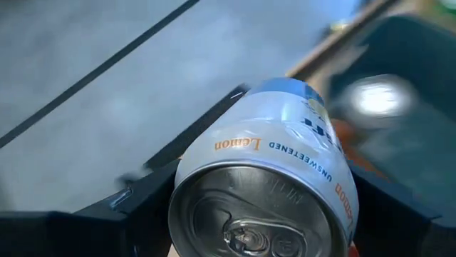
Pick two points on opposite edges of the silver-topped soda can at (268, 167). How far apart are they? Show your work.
True span ≈ 5.5 cm
Edges: (178, 167), (348, 167)
Span in pixels = 348 - 178 = 170 px
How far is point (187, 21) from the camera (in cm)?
163.3
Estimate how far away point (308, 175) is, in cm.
6.5
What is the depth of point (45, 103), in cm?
156.7
